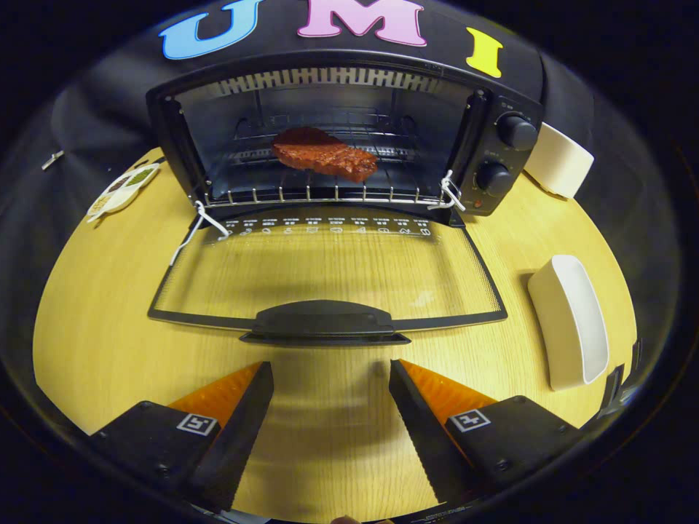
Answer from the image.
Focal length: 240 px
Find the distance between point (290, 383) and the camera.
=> Its depth is about 0.151 meters.
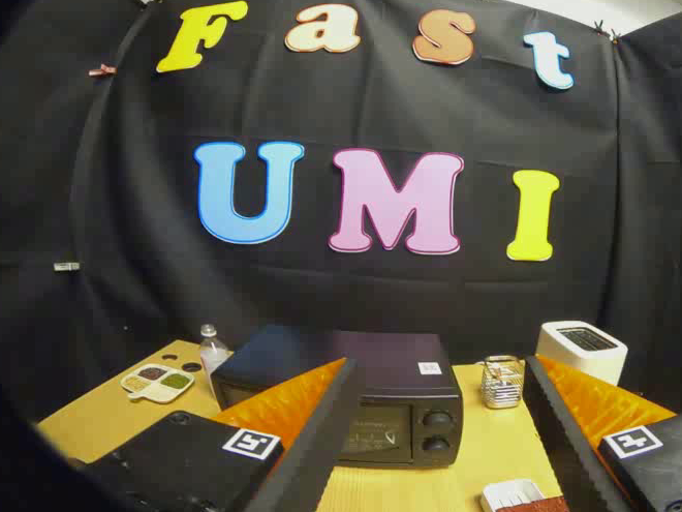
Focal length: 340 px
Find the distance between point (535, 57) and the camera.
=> Its depth is about 0.820 meters.
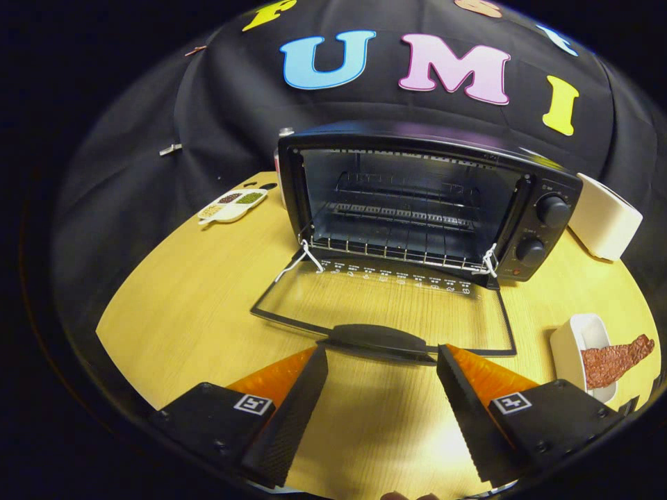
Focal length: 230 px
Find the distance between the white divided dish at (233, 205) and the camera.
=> Its depth is about 0.511 meters.
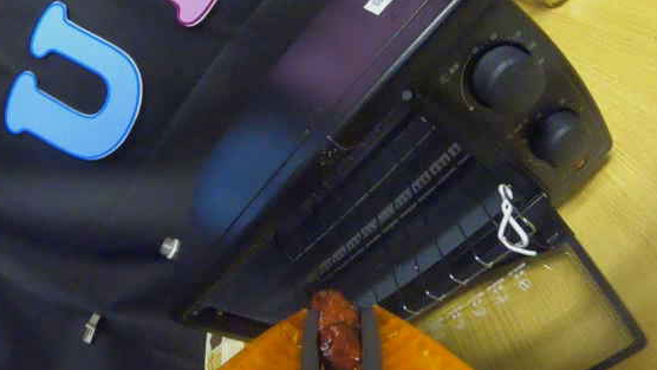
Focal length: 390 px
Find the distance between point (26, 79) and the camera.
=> Its depth is about 0.622 meters.
